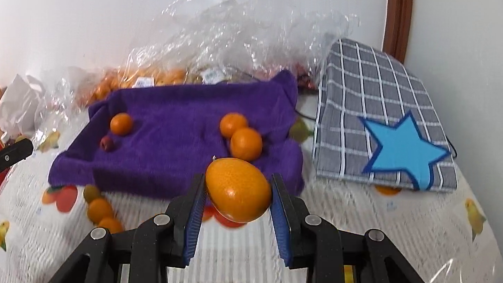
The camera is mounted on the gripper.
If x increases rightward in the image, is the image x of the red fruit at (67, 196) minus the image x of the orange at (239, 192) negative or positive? negative
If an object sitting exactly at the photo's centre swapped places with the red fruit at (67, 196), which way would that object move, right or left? left
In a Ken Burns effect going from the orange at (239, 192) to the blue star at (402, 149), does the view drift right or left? right
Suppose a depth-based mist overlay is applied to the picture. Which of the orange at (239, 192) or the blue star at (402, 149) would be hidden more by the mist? the blue star
